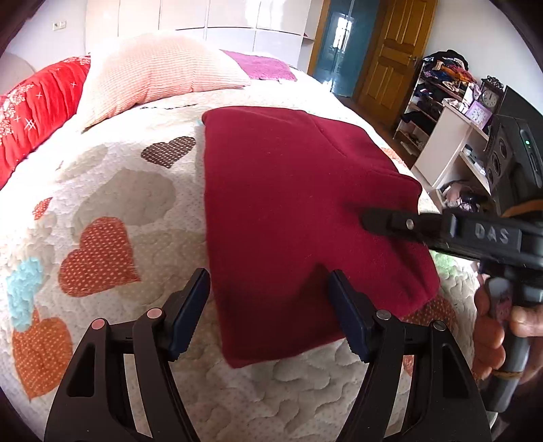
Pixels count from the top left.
**Seen from the camera, which is farther off, pixel (205, 367) or pixel (227, 167)?**
pixel (227, 167)

**Please determine how far apart pixel (204, 300) and pixel (436, 289) are. In centimetres, please.**
15.9 cm

**What's the camera's distance to pixel (428, 159) in centimetres?**
113.9 cm

**Which is at a greater distance from the camera, pixel (194, 94) or pixel (204, 300)?**
pixel (194, 94)

**Could you check which is nearer to the camera, pixel (436, 289) or pixel (98, 159)?**
pixel (436, 289)

